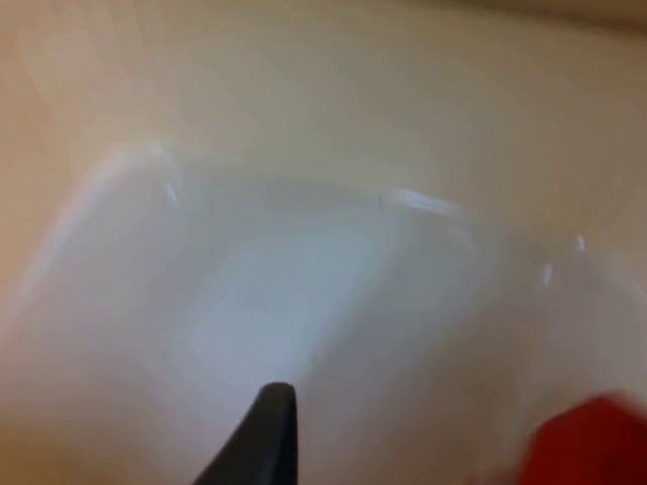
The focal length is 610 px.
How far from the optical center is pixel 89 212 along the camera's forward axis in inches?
13.29

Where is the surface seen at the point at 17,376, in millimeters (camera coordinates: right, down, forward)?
(-141, 54, 289)

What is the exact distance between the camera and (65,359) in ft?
0.963

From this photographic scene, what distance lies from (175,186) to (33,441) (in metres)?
0.149

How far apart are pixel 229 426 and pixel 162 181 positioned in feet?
0.485

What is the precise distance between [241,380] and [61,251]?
122 mm

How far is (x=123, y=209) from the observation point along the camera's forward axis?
1.112 feet

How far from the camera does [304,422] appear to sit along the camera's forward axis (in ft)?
0.909

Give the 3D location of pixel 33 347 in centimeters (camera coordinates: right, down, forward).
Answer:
(-13.8, 4.2, 29.7)

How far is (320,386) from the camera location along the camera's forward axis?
28.6cm

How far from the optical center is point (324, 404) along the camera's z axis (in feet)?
0.923

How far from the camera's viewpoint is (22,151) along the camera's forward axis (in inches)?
11.56

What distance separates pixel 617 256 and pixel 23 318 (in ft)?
0.956

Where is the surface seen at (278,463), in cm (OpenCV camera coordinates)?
(-0.6, 2.9, 8.7)

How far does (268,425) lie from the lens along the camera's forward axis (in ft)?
0.319

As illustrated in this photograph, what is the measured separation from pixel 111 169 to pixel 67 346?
10.7cm

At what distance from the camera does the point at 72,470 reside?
0.873 ft

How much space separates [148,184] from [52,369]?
4.47 inches
